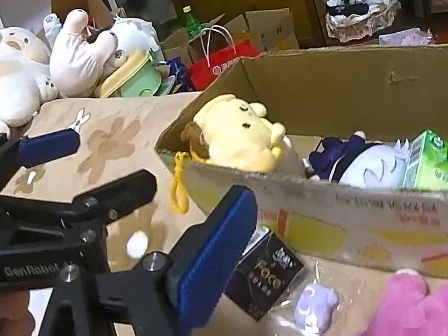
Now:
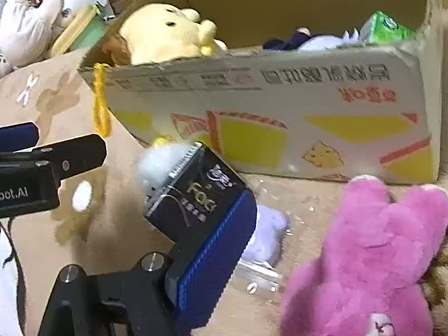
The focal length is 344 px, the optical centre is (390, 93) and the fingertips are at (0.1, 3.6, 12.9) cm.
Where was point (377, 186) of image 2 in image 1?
[417, 280]
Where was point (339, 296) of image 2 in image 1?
out of view
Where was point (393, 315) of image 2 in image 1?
out of view
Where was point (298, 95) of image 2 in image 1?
[362, 213]
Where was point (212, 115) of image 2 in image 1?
[284, 213]
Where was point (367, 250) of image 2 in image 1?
[405, 331]
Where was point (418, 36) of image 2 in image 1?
out of view
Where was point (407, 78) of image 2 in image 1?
out of view
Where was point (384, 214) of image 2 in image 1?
[421, 305]
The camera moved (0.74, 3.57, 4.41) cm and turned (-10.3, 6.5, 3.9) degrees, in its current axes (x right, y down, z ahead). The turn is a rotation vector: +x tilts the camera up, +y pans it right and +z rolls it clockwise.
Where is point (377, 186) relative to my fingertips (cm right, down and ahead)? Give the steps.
Same point in image 1: (417, 280)
Lens distortion: too large to triangulate
Estimated depth ≈ 18.6 cm
Right of the camera ≈ -0.7 cm
Down from the camera ≈ 5.2 cm
From the fingertips = (right, down, depth) - fingertips = (-0.7, 5.2, 18.6) - (0.1, 3.6, 12.9) = (-0.8, 1.6, 5.7) cm
Would the fingertips close on that exact spot? no
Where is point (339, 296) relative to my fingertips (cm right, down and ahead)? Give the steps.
Same point in image 1: out of view, so can't triangulate
Estimated depth ≈ 12.9 cm
Right of the camera ≈ -2.2 cm
Down from the camera ≈ 8.8 cm
From the fingertips = (right, down, depth) - fingertips = (-2.2, 8.8, 12.9) - (0.1, 3.6, 12.9) = (-2.3, 5.2, 0.0) cm
Would the fingertips close on that exact spot? no
